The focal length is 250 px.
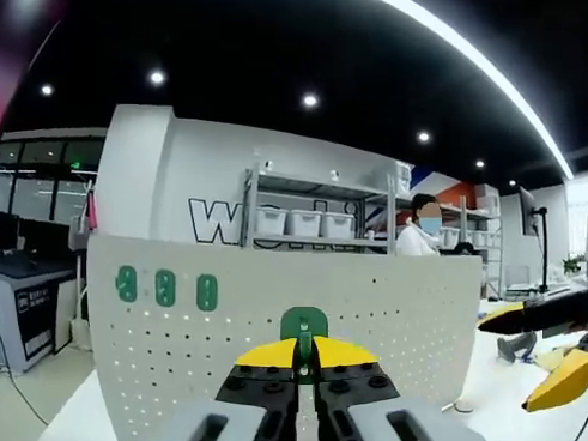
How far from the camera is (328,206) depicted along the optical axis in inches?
120.83

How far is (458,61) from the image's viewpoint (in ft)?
5.87

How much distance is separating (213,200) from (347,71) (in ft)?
6.43

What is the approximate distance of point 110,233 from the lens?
6.586 ft

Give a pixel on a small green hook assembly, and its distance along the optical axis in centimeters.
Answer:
(303, 326), 12.3 centimeters

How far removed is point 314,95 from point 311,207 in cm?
131.0

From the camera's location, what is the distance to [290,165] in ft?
9.75

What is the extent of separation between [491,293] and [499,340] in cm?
402.9

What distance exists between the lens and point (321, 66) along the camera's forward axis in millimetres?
2171

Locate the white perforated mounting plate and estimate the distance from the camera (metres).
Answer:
(377, 316), 0.348 metres

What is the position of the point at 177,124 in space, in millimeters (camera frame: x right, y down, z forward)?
(-1358, -1118, 2579)

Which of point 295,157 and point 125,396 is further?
point 295,157

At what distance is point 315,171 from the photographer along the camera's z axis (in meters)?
3.07

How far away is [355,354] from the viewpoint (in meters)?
0.08

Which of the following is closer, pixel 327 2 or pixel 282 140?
pixel 327 2

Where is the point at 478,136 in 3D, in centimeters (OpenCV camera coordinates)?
(274.9, -126.6, 289.3)

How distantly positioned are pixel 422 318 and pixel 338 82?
2.58 metres

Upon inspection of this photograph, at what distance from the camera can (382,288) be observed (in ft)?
1.17

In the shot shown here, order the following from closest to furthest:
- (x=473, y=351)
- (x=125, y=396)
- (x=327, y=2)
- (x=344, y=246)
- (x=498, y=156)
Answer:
1. (x=125, y=396)
2. (x=473, y=351)
3. (x=327, y=2)
4. (x=344, y=246)
5. (x=498, y=156)
